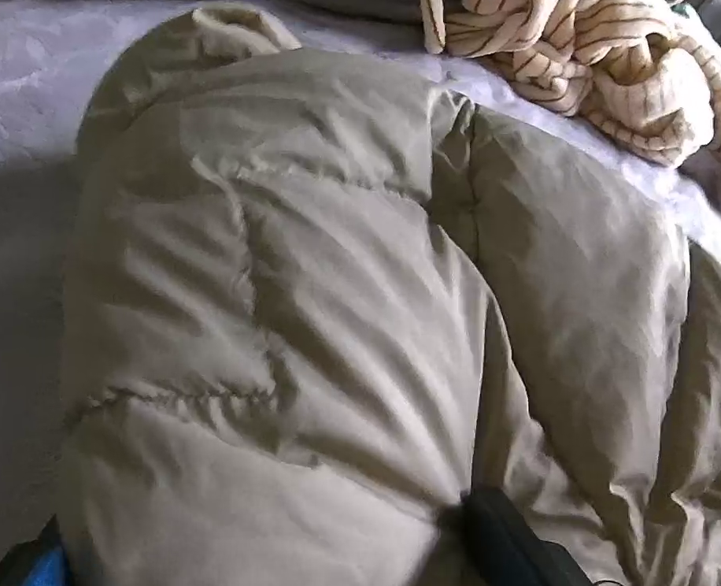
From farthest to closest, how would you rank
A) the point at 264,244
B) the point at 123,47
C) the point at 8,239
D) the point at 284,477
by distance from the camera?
the point at 123,47
the point at 8,239
the point at 264,244
the point at 284,477

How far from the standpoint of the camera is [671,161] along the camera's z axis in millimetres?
458

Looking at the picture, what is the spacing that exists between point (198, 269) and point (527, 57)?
0.453 m

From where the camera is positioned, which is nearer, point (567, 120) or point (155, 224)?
point (155, 224)

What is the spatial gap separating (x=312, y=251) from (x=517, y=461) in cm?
6.9

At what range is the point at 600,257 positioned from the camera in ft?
0.423

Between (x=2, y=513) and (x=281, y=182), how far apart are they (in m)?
0.161

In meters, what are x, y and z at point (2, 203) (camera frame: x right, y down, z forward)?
(-0.181, -0.053, 0.199)

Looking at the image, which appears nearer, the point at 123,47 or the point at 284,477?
the point at 284,477

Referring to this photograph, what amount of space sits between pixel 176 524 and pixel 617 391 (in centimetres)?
11.0

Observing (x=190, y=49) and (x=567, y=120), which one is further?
(x=567, y=120)

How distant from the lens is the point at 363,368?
9.7 cm

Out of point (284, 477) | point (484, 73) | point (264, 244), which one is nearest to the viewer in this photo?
point (284, 477)

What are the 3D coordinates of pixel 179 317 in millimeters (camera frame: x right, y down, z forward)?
(-38, 5, 96)

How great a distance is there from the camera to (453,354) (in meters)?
0.112

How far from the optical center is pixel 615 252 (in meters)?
0.131

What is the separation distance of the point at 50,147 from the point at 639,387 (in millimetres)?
293

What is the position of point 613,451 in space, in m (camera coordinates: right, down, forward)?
(0.067, 0.038, 0.108)

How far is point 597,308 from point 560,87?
41.4 cm

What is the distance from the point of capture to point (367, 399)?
3.78 inches

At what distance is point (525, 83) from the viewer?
462 millimetres

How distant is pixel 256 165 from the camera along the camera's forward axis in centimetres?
11.4

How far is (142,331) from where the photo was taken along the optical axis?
0.095 m
